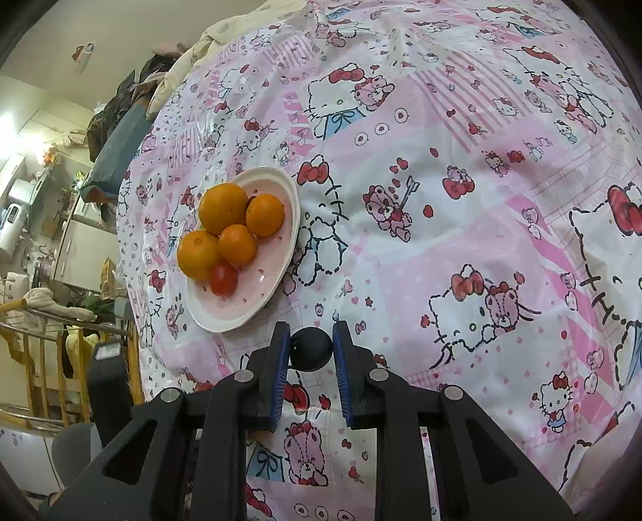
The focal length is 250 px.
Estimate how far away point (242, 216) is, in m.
0.278
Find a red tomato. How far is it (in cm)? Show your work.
Location: (224, 279)
Edges: (215, 295), (231, 264)
Apparent span = √((231 - 215)² + (295 - 264)²) = 35 px
Physical span ≈ 4.0 cm
Depth = focal length × physical span / apparent span = 250 × 4.0 / 35 = 28.6 cm
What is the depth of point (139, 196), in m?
0.463
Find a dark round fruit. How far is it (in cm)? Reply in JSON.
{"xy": [311, 348], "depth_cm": 11.4}
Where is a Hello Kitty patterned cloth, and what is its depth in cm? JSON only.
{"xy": [462, 225], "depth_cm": 15.5}
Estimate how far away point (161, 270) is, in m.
0.378
